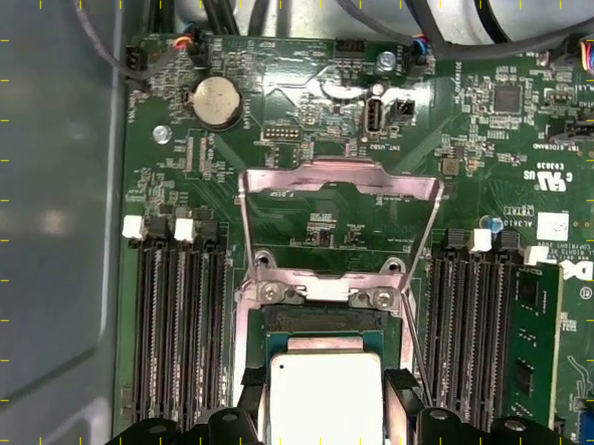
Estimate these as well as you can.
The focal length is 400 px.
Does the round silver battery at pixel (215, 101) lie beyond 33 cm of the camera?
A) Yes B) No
B

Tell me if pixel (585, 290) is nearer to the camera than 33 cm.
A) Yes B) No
A

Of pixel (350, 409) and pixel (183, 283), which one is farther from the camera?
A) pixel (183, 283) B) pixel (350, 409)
A

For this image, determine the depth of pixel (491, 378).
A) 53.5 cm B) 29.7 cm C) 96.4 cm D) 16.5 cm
D

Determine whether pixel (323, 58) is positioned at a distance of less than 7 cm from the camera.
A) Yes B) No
B

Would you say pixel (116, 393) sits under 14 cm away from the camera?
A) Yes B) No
B

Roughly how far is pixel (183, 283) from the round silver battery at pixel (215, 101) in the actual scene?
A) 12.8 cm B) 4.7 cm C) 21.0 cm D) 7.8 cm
D

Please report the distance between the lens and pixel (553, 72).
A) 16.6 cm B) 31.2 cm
A

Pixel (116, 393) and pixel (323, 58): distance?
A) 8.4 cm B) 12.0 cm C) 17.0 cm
C

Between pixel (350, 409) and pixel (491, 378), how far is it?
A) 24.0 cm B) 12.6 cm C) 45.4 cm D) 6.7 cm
D

